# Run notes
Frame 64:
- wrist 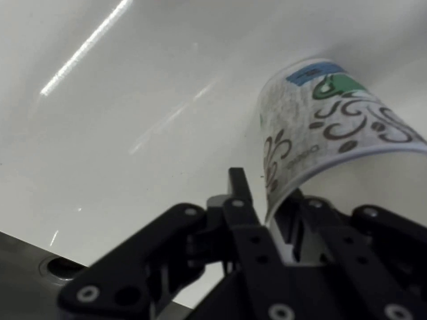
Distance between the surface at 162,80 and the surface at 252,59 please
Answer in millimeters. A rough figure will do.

61

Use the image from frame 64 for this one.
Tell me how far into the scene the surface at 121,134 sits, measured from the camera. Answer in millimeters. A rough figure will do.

240

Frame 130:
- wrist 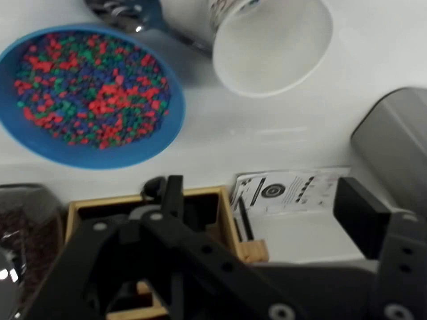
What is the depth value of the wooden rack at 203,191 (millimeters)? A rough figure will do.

540

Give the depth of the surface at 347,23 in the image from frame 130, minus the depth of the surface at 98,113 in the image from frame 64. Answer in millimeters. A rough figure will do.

134

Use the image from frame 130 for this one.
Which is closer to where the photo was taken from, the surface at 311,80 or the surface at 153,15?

surface at 153,15

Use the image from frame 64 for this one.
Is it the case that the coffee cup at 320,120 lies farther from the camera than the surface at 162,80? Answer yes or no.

No

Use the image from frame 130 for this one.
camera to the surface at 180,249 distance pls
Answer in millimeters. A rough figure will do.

92

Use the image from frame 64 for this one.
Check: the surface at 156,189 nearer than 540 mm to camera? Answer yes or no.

Yes

